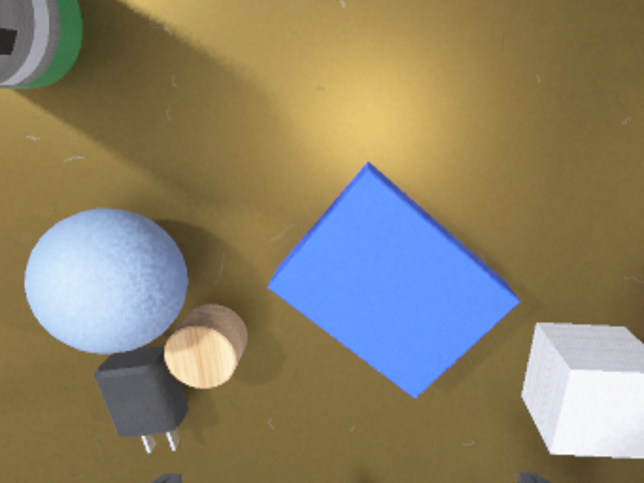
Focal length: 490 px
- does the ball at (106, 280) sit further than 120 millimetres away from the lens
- Yep
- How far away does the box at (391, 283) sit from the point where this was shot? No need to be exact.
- Roughly 196 millimetres
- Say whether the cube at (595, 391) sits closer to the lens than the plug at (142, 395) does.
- Yep
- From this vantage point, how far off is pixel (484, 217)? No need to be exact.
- Roughly 208 millimetres
